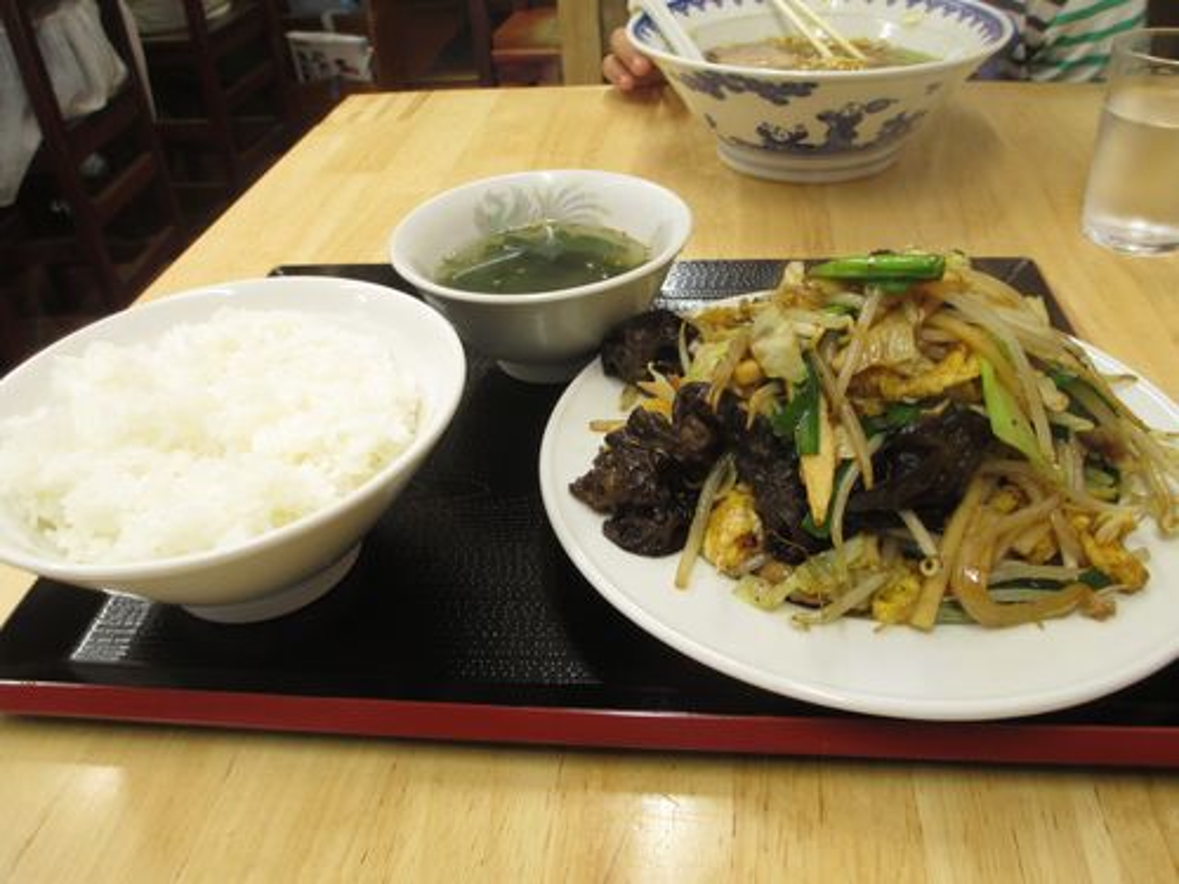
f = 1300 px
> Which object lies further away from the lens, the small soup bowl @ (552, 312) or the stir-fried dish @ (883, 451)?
the small soup bowl
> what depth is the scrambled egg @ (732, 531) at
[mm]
431 mm
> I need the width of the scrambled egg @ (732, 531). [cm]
1.9 cm
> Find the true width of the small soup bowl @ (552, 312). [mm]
118 mm
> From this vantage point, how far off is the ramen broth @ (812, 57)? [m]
0.720 m
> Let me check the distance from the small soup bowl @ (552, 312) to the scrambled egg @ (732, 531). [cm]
12.4 cm
